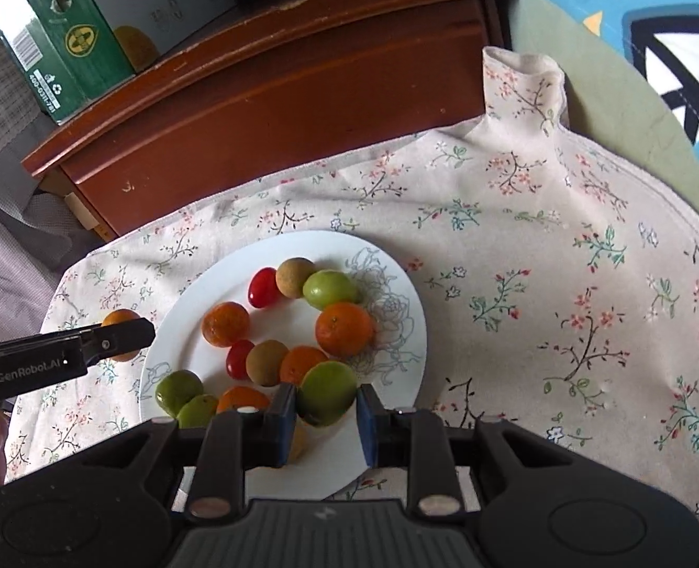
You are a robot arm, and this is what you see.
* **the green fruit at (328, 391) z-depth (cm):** 13.2
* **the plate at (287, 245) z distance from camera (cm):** 29.8
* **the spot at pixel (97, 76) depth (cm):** 24.4
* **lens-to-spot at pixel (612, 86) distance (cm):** 16.3
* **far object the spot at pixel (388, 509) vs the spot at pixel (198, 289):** spot at pixel (198, 289)
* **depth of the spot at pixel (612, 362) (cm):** 18.0
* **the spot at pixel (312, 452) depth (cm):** 19.5
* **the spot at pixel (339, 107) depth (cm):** 31.7
